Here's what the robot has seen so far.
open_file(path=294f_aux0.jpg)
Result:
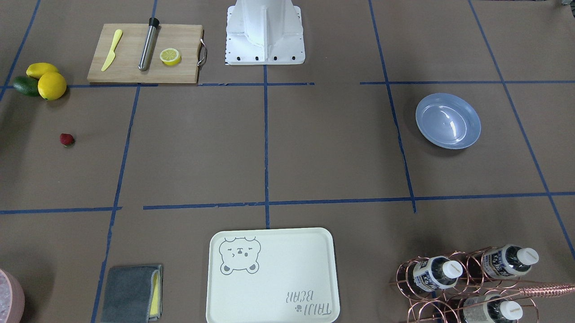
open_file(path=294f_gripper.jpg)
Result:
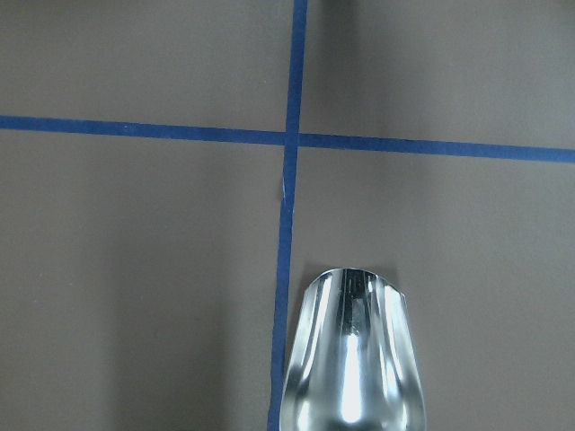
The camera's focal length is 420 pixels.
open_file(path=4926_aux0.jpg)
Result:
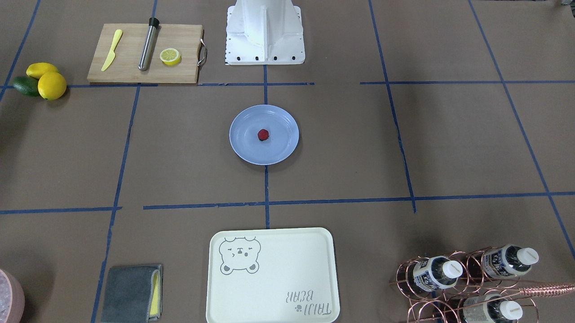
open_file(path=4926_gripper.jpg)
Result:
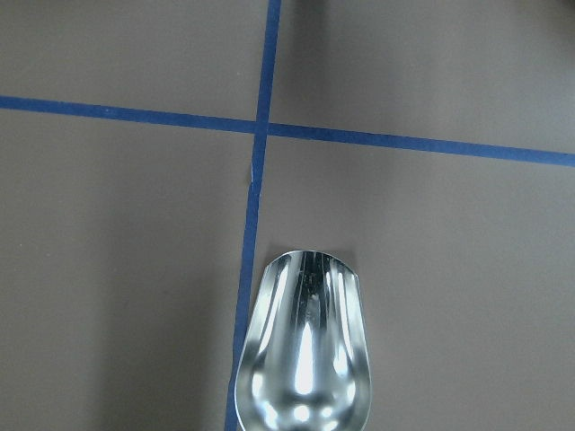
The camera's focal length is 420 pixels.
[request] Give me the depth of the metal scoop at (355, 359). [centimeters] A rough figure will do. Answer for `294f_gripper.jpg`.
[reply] Approx. 29 centimetres
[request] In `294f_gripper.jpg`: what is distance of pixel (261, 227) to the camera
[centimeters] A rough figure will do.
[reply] Approx. 31 centimetres
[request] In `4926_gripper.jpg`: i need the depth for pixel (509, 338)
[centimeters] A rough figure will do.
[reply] Approx. 34 centimetres
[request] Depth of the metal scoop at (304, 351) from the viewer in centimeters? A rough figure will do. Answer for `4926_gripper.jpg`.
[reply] Approx. 31 centimetres
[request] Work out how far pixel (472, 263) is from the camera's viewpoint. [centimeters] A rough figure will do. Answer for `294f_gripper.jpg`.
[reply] Approx. 31 centimetres
